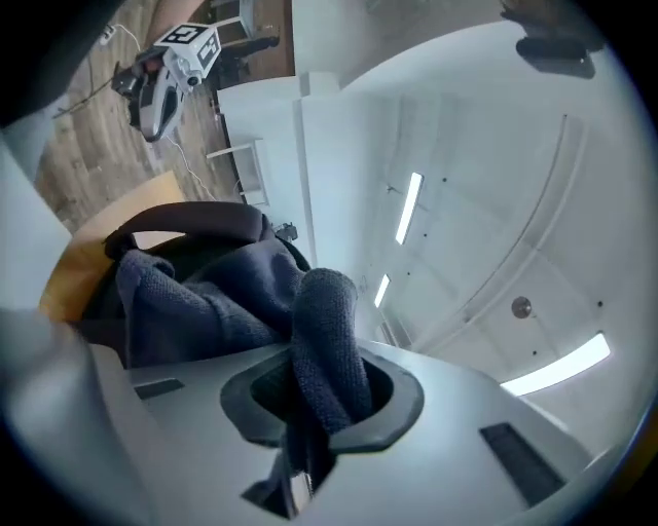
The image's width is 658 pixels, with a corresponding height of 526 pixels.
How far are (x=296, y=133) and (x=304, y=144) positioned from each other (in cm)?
26.5

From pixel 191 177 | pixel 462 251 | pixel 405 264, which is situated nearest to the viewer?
pixel 191 177

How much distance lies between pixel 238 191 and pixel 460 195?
399.0 cm

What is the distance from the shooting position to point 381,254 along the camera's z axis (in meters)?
4.187

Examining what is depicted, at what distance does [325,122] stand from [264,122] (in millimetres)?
1113

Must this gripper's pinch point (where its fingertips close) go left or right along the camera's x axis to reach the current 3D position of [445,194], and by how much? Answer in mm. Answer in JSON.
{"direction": "right", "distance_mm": 1938}

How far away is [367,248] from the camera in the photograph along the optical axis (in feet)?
14.936

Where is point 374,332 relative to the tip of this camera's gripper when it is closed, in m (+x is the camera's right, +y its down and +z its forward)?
(1.589, 2.258, 4.554)

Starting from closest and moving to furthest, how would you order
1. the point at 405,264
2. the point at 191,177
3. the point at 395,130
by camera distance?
the point at 191,177 < the point at 395,130 < the point at 405,264

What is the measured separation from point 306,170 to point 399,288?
11.616ft

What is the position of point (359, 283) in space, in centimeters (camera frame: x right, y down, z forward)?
(123.2, 80.8, 562.7)

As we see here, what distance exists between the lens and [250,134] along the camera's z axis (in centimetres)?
223.5

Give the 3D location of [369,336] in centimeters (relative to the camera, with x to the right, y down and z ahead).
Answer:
(139.0, 240.1, 457.1)

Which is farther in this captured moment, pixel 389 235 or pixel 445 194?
pixel 389 235

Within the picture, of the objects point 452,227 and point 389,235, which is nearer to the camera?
point 452,227

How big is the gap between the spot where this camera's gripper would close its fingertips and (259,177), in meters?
2.521

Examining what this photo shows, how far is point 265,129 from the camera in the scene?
224.9 centimetres

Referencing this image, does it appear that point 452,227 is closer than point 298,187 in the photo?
Yes

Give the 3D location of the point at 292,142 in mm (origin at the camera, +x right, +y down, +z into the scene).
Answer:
(-633, -2260, 2499)

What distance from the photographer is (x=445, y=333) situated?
245.7 cm

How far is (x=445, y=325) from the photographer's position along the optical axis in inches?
89.88

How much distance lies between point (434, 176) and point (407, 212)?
84.3 cm

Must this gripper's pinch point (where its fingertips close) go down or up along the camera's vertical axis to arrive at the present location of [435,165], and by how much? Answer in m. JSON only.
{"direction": "up", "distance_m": 1.626}

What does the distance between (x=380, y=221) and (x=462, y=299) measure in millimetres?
2599

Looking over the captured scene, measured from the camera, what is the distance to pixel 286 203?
10.893 ft

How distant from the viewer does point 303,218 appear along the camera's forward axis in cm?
363.8

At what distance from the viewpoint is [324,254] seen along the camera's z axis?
4.457m
